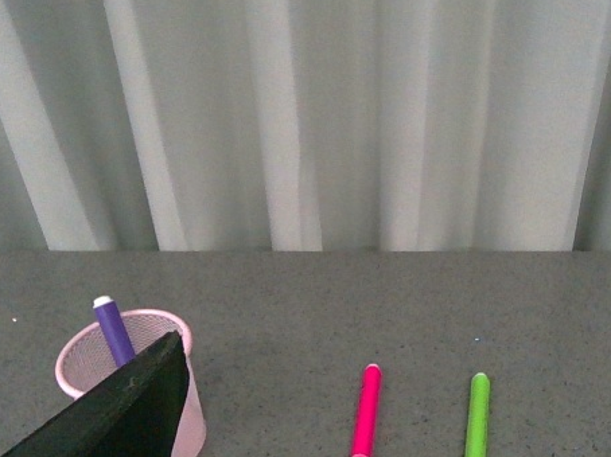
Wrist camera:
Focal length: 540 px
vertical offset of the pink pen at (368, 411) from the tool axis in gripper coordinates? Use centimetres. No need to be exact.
In gripper coordinates, the vertical correction needed to align with the pink pen at (368, 411) is 27 centimetres down.

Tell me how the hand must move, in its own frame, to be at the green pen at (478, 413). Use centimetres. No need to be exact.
Using the gripper's own axes, the move from the fingertips to the green pen at (478, 413) is 9 centimetres right, 27 centimetres down and 22 centimetres forward.

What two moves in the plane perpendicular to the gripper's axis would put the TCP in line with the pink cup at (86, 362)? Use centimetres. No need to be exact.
Aligning the claw with the pink cup at (86, 362) in the end effector's frame takes 20 centimetres left and 21 centimetres down.

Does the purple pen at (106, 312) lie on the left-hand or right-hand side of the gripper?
Easy: left.

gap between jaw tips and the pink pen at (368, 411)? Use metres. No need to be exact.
About 0.35 metres straight-line.

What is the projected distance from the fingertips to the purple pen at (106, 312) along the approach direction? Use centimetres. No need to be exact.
18 centimetres from the fingertips.

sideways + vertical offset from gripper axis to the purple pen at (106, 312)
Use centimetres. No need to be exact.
It's 16 centimetres left and 14 centimetres down in the gripper's frame.

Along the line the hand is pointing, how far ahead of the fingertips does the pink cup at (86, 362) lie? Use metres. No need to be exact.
Roughly 0.21 metres.

